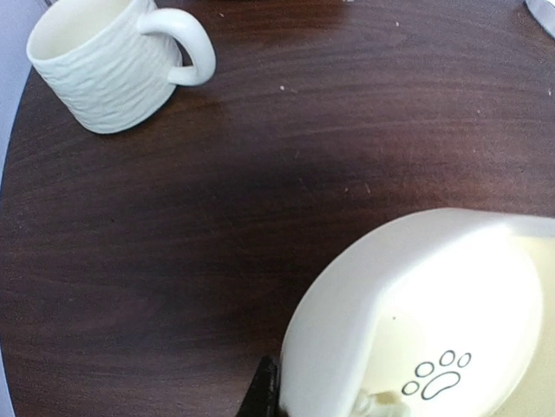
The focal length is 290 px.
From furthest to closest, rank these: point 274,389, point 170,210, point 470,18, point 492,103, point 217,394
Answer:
point 470,18 > point 492,103 > point 170,210 > point 217,394 > point 274,389

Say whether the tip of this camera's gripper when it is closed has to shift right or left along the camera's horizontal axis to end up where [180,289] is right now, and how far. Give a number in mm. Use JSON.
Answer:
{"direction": "left", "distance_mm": 66}

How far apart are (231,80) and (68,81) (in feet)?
0.392

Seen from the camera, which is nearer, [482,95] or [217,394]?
[217,394]

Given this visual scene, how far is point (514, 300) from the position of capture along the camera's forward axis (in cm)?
8.7

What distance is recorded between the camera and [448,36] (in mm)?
228

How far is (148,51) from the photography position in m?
0.151

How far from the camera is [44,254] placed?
172 millimetres

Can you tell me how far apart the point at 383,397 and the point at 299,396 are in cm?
5.1

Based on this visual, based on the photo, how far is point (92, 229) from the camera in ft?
0.581

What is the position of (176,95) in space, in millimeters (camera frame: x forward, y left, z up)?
(202, 84, 94)

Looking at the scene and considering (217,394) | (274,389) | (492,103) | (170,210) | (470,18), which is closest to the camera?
(274,389)

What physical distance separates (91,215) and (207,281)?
102 mm

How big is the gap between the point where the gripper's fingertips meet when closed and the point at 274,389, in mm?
23

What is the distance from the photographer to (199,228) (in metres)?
0.179

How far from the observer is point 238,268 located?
17.4cm

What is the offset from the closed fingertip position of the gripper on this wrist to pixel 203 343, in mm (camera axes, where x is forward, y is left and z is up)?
(70, 51, -24)

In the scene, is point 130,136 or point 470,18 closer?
point 130,136

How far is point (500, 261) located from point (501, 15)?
0.390 metres

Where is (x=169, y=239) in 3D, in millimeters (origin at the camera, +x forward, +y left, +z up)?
(177, 74, -14)

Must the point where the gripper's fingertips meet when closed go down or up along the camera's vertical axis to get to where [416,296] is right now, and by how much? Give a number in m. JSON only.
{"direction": "up", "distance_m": 0.028}

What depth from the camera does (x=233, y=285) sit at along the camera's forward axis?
17.2 cm

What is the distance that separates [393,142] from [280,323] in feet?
0.474

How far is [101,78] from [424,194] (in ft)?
0.737

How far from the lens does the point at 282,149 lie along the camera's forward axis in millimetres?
192

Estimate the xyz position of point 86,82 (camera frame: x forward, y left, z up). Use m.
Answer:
(0.137, 0.122, 0.082)
